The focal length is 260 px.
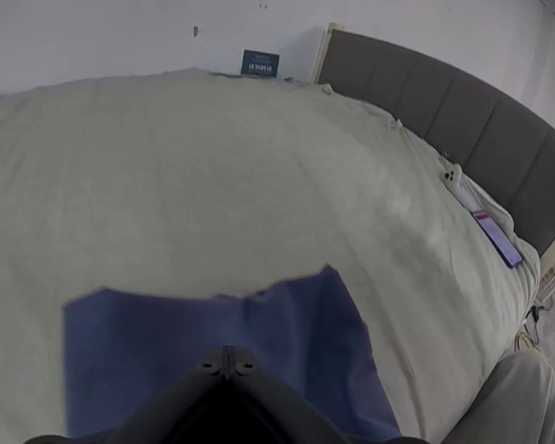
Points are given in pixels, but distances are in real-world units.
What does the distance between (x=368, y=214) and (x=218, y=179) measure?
0.737 feet

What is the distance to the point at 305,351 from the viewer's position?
0.186m

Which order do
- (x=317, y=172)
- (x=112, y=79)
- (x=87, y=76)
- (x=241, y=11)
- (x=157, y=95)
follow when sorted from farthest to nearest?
(x=241, y=11) → (x=87, y=76) → (x=112, y=79) → (x=157, y=95) → (x=317, y=172)

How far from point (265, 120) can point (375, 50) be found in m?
0.649

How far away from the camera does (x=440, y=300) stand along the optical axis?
0.296 m

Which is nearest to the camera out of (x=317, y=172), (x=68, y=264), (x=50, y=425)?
(x=50, y=425)

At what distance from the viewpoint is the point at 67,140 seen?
1.064 ft

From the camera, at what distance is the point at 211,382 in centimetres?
7.5

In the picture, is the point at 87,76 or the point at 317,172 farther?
the point at 87,76

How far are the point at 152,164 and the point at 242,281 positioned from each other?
0.215 metres

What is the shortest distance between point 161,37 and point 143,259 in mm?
992

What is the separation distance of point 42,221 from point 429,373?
0.439 meters

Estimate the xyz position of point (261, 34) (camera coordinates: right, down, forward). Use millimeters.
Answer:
(-33, -819, 970)

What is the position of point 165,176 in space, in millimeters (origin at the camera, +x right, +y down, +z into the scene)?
(-144, -61, 317)

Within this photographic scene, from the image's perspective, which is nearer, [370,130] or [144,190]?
[144,190]

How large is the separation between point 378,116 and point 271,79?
1.708 ft

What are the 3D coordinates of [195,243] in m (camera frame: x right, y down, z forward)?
(-0.081, 0.021, 0.252)

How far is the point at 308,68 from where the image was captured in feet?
3.878

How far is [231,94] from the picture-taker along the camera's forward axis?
67.1 cm

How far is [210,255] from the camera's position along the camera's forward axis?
24.7 cm

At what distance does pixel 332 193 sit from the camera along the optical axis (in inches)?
15.65

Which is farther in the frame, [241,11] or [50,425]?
[241,11]

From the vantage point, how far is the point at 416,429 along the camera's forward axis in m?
0.170
